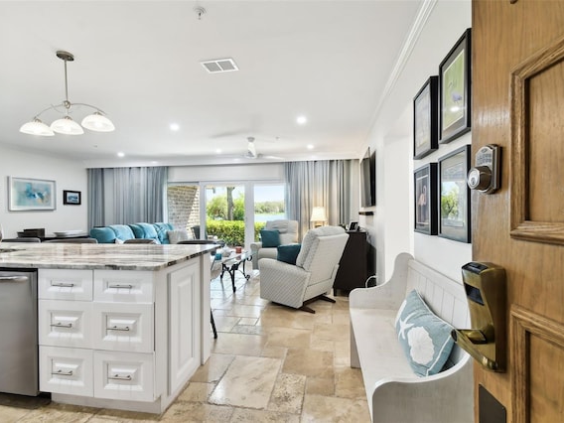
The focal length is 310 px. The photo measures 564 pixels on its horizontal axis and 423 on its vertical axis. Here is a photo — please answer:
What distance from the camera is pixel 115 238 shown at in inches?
235

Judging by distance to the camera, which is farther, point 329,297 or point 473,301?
point 329,297

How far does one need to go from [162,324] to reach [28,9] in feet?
7.09

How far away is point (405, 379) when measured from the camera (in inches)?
46.3

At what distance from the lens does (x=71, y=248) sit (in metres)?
2.58

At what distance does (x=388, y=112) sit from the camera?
328 cm

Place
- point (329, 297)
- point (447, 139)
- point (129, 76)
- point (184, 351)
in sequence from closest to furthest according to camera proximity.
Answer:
point (447, 139) → point (184, 351) → point (129, 76) → point (329, 297)

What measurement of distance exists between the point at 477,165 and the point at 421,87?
169 centimetres

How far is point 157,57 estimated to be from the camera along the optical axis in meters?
2.54

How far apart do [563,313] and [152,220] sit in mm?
7921

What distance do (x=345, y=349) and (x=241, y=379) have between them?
3.16 feet

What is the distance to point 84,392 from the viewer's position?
1.84 meters

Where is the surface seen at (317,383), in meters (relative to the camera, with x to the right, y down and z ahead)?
(0.25, 1.21, 2.15)

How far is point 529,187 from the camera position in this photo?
517 mm

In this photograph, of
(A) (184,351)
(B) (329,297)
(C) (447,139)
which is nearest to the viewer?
(C) (447,139)

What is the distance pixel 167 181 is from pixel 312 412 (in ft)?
22.4

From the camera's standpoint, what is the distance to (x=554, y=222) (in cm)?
47

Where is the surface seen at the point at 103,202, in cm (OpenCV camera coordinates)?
(-454, -24, 775)

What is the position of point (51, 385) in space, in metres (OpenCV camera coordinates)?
(-1.43, 1.08, 1.88)

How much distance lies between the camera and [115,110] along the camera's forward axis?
387cm

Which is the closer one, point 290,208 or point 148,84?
point 148,84

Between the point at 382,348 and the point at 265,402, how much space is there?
2.75 ft

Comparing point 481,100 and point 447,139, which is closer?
point 481,100
